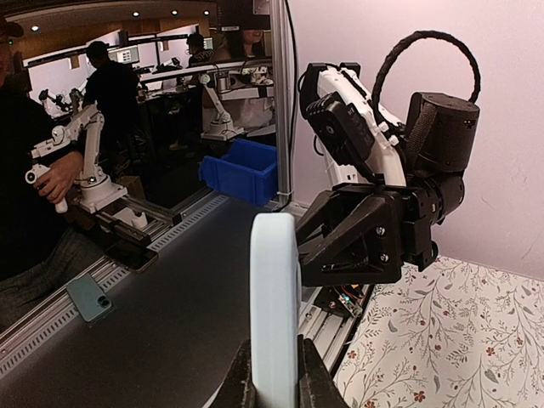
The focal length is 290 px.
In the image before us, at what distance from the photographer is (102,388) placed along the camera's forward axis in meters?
0.340

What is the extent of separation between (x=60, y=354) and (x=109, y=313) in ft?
0.438

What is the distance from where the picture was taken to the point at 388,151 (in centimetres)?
21.2

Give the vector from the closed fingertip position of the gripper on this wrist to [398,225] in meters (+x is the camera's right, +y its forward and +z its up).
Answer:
(0.085, 0.095, 0.036)

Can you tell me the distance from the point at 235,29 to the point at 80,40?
4154 mm

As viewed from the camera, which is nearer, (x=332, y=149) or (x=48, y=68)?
(x=332, y=149)

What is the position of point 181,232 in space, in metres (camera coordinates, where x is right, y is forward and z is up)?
(-0.235, 0.714, -0.077)

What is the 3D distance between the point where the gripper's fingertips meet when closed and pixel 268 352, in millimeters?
30

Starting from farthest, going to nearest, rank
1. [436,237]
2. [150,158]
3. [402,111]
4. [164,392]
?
1. [150,158]
2. [436,237]
3. [402,111]
4. [164,392]

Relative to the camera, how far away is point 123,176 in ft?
8.482

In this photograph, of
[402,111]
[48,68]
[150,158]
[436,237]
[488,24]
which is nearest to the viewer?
[488,24]

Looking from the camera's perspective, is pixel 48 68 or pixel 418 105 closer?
pixel 418 105

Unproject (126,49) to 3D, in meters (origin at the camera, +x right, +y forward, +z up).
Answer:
(-1.731, 2.784, 1.793)

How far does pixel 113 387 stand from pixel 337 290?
42.0 centimetres

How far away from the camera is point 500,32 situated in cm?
36.6

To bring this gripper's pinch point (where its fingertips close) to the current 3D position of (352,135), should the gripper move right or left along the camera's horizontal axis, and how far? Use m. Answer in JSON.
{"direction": "right", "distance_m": 0.054}

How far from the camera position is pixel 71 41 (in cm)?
305.1

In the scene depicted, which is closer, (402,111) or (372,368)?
(372,368)

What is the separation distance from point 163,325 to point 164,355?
65 mm

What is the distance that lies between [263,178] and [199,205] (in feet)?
0.728

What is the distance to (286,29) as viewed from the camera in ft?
1.904

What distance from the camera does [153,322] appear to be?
0.466 m

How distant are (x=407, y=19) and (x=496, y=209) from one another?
0.455 metres

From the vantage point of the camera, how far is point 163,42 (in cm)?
336.8

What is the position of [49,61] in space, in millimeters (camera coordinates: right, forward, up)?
(-2273, 2091, 1429)

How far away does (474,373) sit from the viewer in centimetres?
32.7

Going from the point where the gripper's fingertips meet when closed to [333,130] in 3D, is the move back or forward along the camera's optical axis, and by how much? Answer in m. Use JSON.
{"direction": "forward", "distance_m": 0.108}
